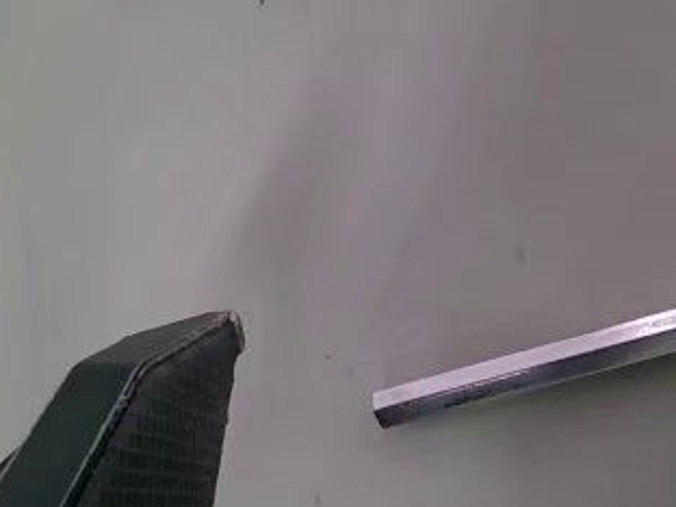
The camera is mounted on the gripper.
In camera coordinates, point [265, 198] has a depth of 0.129 meters.
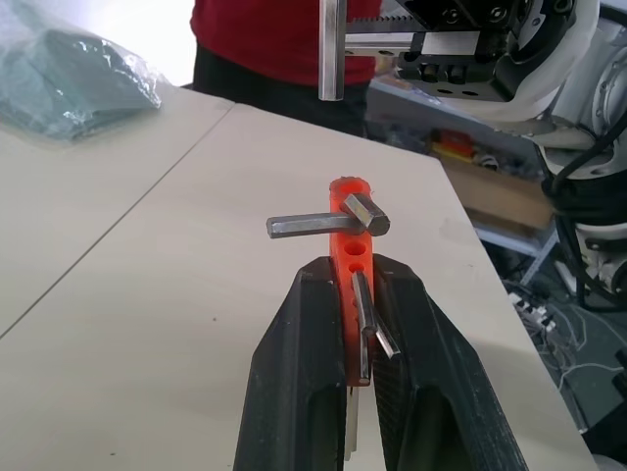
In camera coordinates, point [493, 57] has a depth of 0.125 meters.
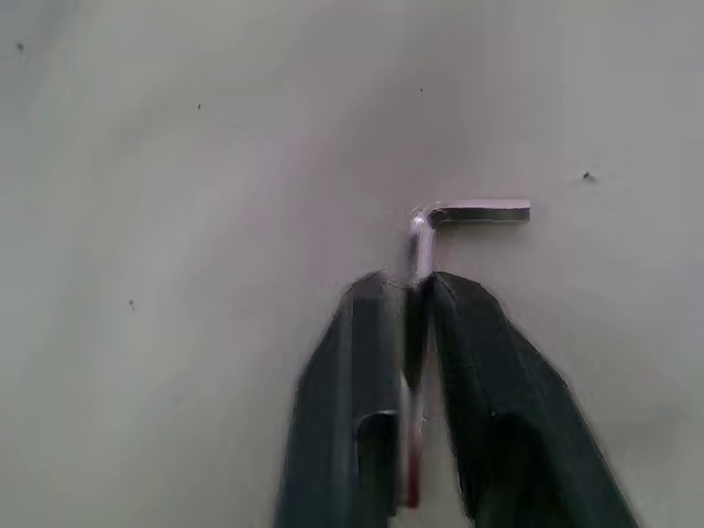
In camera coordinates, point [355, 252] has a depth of 0.106 meters.
